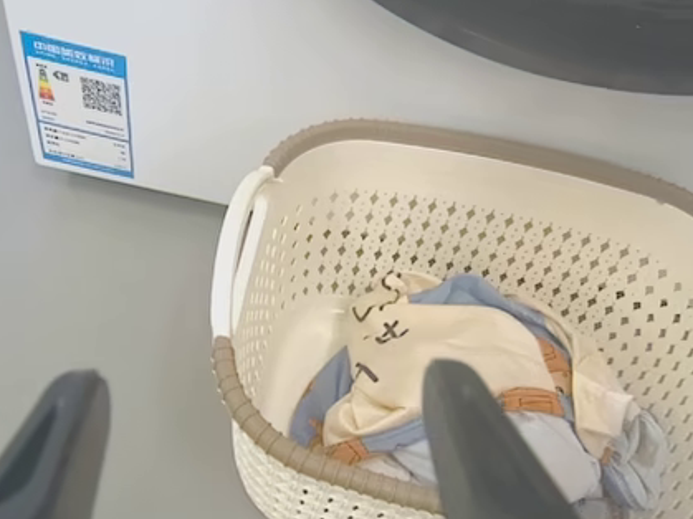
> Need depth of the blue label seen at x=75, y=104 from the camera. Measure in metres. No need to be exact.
0.50 m
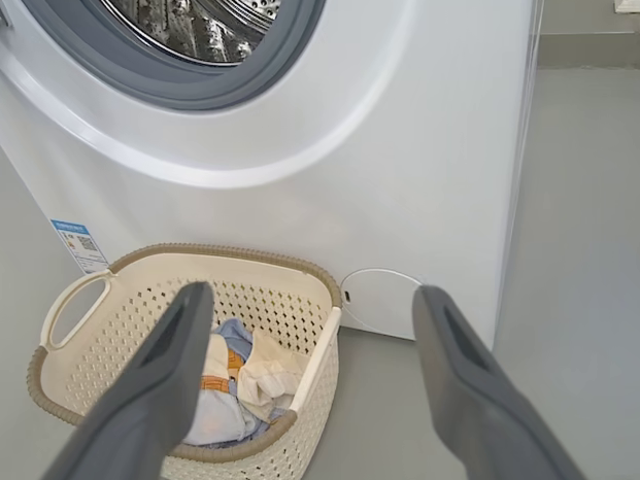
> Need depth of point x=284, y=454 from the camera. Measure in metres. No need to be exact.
0.40 m
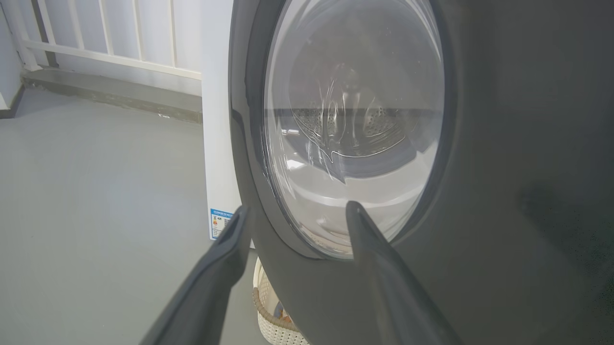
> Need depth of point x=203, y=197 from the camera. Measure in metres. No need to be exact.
0.79 m
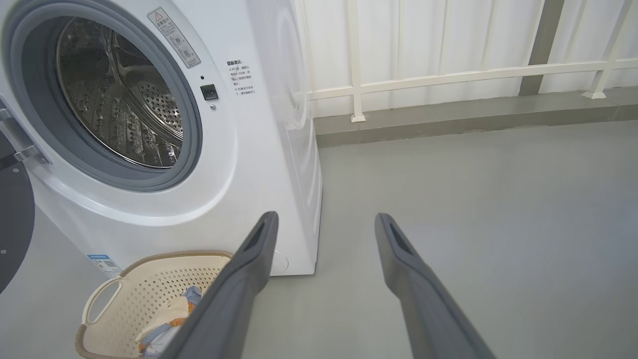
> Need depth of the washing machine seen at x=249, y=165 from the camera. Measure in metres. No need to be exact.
0.41 m
